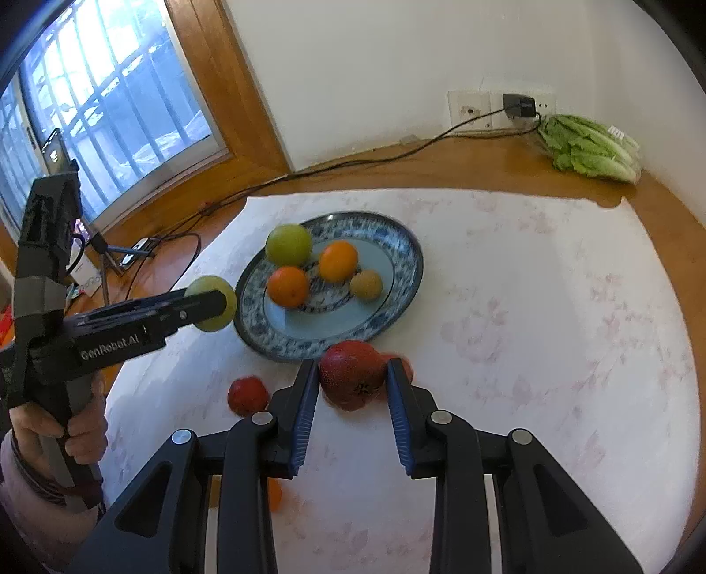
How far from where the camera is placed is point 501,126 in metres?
0.41

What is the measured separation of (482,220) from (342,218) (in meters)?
0.15

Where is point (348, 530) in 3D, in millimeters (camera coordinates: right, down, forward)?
(-3, 135, 114)

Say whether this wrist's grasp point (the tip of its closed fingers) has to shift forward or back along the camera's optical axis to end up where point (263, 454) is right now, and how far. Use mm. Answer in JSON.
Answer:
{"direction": "back", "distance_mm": 64}

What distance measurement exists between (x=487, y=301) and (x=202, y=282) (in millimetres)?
216

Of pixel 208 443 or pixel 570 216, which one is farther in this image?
pixel 570 216

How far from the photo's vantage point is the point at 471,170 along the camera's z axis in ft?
1.11

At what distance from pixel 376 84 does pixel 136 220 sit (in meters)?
0.62

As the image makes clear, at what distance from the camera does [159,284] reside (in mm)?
364

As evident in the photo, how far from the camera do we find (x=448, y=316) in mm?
194

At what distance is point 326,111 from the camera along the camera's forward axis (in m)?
0.41

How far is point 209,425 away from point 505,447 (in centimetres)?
20.6

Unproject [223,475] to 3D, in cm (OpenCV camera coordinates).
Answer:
(-3.2, 4.4, 5.1)

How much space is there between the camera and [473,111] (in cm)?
40.0

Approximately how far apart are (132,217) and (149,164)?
277mm

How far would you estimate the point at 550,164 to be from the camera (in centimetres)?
31.2

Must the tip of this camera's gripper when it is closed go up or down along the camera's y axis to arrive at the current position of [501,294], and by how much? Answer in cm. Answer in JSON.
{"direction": "up", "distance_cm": 3.8}

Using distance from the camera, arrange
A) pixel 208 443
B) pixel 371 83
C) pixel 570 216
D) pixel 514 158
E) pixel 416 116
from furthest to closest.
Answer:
pixel 416 116
pixel 371 83
pixel 514 158
pixel 570 216
pixel 208 443

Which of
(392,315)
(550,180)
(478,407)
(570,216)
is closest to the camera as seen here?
(478,407)

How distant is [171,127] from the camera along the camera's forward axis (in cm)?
55.5

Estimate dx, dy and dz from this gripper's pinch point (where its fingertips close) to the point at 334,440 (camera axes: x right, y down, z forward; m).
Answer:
(-0.013, 0.054, 0.026)

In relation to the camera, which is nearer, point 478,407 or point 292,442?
point 292,442

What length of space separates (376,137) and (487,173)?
9.14 inches

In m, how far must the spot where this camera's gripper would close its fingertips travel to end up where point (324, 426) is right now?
0.06

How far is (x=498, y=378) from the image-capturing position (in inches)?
6.01

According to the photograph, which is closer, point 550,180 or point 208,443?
point 208,443

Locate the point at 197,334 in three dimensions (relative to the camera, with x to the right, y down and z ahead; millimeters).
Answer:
(-163, 40, 248)
